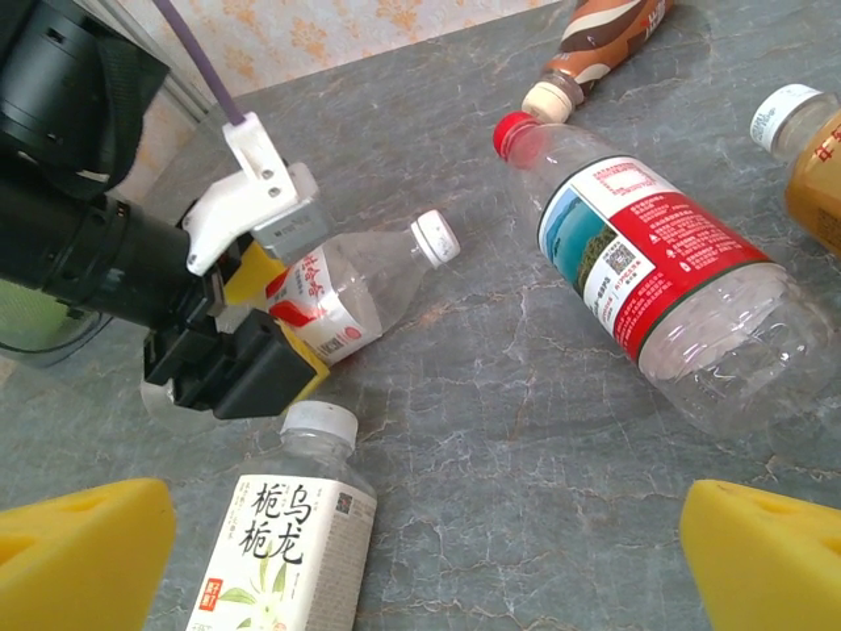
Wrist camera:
- Suppose a robot drags the brown bottle at column 795, row 125 a little to the left. Relative to the image, is that toward the centre or away from the centre? Format: JSON
- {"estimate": "toward the centre"}
- With x increasing toward the image's left edge, which of the brown bottle at column 795, row 125 or the white cap at column 436, row 239 has the larger x? Format: JSON
- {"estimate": "the white cap"}
- If you swept your eyes up from the bottom edge of the picture, which of the brown bottle at column 795, row 125 or the white cap at column 436, row 239 would you come to first? Format: JSON
- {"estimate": "the white cap"}
